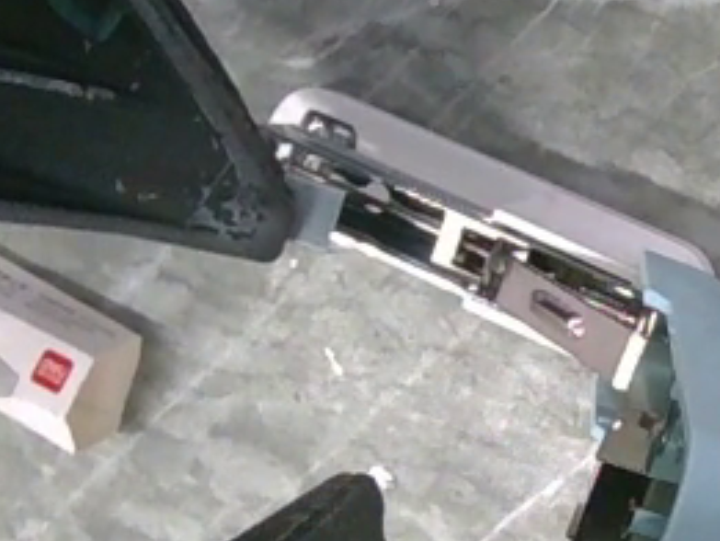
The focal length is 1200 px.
<question>Quick one: depth of the surface at (x=417, y=462)? Round it. Use a full sentence.</question>
<answer>The camera sees the surface at (x=417, y=462) at a depth of 0.28 meters.</answer>
<question>Report the depth value at the surface at (x=470, y=291). Round it. Use a full sentence.</question>
<answer>From the lens, the surface at (x=470, y=291) is about 0.23 meters away.</answer>
<question>Give me the depth of the surface at (x=117, y=153). Round it. Use a full sentence.</question>
<answer>The estimated depth of the surface at (x=117, y=153) from the camera is 0.22 meters.</answer>
<question>Is it the case that the surface at (x=710, y=321) is closer to the camera than the surface at (x=368, y=451)? True or false?</question>
<answer>True.</answer>
<question>For this image, determine the depth of the surface at (x=475, y=412). Round it. Use a full sentence.</question>
<answer>The surface at (x=475, y=412) has a depth from the camera of 0.27 meters.</answer>
<question>How far away from the viewer does the surface at (x=291, y=440) sit? Round it. Use a full sentence.</question>
<answer>By my estimate, the surface at (x=291, y=440) is 0.30 meters from the camera.</answer>
<question>Report the point-to-point distance between the surface at (x=475, y=412) and the surface at (x=117, y=153). Round it. Use a full sentence.</question>
<answer>The surface at (x=475, y=412) and the surface at (x=117, y=153) are 0.10 meters apart.</answer>
